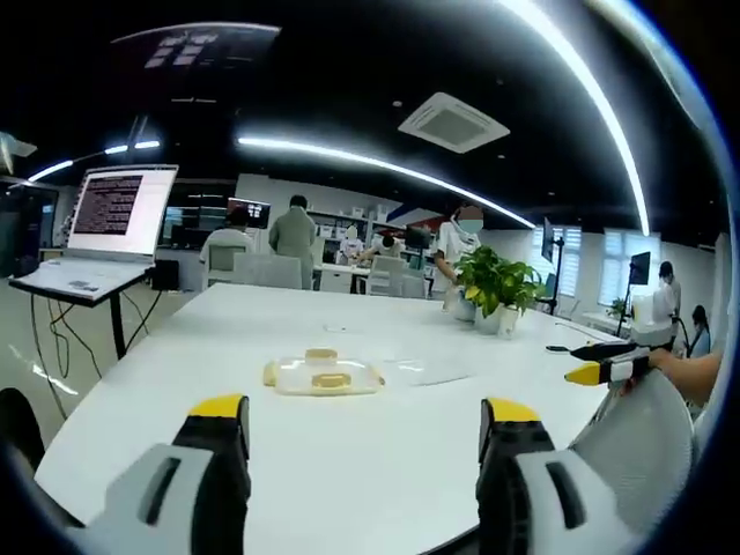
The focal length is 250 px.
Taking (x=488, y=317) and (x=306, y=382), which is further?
(x=488, y=317)

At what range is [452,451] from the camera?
24.2 cm

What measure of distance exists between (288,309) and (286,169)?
17.095ft

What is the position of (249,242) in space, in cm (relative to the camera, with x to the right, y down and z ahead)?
(-108.9, -41.5, 207.0)

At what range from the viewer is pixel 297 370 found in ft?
1.265

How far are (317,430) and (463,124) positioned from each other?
2.950 meters

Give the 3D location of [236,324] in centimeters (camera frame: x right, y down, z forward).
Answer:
(-34.7, 10.1, 58.4)

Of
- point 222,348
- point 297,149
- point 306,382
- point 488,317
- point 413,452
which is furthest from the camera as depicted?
point 297,149

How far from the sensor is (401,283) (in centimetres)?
302.2

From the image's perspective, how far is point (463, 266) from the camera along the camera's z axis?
88.9cm

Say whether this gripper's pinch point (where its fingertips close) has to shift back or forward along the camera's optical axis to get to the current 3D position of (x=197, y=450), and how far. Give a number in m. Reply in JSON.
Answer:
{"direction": "back", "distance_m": 0.072}

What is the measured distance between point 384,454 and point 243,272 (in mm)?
1430

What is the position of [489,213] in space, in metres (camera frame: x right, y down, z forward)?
(3.116, -1.848, 5.380)

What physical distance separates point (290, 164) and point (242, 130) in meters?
1.870

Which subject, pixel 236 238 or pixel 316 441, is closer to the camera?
pixel 316 441

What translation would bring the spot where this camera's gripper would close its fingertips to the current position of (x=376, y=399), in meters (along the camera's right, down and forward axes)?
(0.019, 0.129, 0.236)

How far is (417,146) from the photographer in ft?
10.306

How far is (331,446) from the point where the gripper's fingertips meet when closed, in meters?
0.183

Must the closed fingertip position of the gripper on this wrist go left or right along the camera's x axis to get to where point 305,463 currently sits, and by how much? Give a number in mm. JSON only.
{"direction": "left", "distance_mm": 62}

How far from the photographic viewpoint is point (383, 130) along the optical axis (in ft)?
9.311

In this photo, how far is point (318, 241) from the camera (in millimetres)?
3250

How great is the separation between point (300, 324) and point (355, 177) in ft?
17.162

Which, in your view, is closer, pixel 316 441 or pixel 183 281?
pixel 316 441

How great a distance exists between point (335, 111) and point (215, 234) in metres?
2.079

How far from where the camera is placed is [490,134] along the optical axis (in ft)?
7.023

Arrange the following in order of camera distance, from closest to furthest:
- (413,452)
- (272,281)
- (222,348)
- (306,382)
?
1. (413,452)
2. (306,382)
3. (222,348)
4. (272,281)

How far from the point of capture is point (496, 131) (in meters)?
2.030
